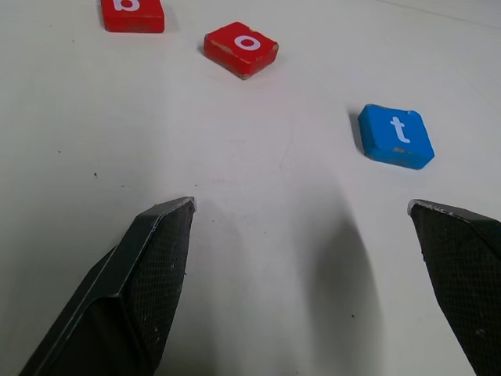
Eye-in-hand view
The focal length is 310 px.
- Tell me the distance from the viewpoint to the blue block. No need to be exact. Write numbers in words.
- Six inches
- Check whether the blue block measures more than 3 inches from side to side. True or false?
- False
